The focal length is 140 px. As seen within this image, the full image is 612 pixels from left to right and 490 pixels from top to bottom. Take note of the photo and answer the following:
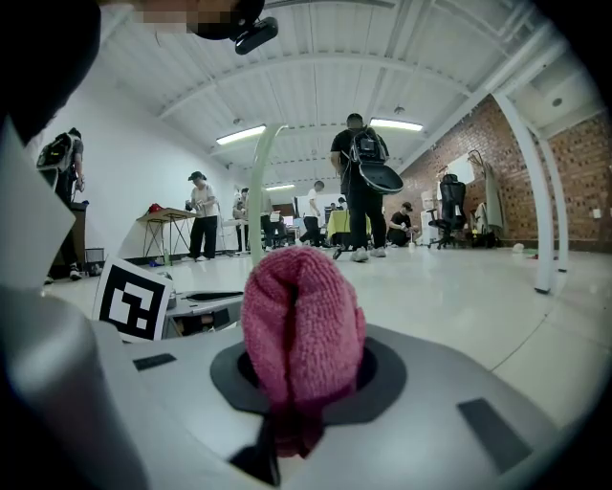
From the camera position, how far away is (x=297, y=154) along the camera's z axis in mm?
4048

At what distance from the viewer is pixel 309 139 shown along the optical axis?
11.003 feet

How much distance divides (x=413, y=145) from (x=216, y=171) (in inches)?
230.90

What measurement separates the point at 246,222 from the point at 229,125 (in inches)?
91.98

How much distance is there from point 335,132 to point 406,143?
2216 millimetres

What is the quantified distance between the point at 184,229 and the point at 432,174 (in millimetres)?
5984

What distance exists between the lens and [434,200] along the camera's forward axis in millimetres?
2790

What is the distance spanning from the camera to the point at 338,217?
2.471m

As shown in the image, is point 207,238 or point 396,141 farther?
point 396,141

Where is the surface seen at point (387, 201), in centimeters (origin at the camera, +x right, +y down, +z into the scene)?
(329.3, -185.4, 553.2)

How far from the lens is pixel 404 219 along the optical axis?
283.2 centimetres

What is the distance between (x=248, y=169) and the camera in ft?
15.255

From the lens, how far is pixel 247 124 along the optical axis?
8.469 ft

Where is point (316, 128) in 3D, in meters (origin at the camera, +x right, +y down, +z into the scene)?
(0.166, -2.753, 2.855)

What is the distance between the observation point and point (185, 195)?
8.353 feet

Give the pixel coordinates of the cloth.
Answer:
(301, 315)
